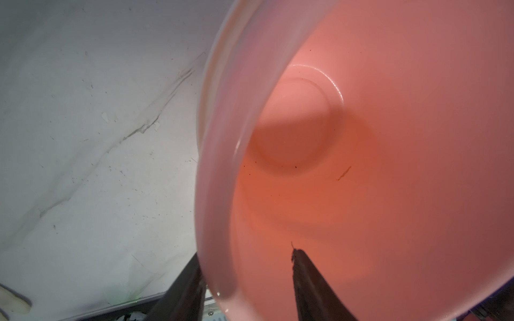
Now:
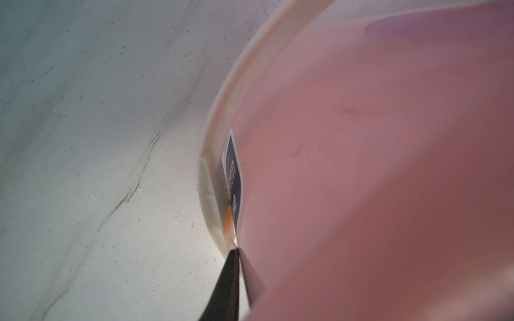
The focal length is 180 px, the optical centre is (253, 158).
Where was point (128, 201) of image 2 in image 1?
[143, 132]
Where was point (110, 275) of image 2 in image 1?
[113, 196]
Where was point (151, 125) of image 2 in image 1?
[183, 58]
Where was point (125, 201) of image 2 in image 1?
[140, 131]
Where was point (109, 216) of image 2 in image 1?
[120, 141]
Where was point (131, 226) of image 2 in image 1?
[142, 158]
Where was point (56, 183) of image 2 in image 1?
[63, 89]
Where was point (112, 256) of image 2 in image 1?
[118, 179]
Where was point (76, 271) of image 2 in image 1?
[78, 184]
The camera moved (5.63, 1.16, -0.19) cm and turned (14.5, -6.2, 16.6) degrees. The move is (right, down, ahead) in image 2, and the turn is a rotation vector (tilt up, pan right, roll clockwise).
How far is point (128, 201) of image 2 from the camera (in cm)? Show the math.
Same point in image 1: (143, 132)
Lens distortion: small
Corrected for the turn = (143, 132) rotated by (-14.5, 6.2, -16.6) degrees = (170, 206)
Disparity in x = 170 − 128 = 42 px
Pixels from centre = 170 − 253 = -83 px
Depth = (focal length × move right − pixels from centre × move ahead) ÷ disparity = (180 × 5.63 − (-83) × (-0.19)) ÷ 42 = (1013.4 − 15.77) ÷ 42 = 997.63 ÷ 42 = 23.8 cm
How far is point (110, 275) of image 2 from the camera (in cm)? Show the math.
Same point in image 1: (113, 196)
Lens distortion: small, but non-square pixels can throw off triangulation
Depth ≈ 23.8 cm
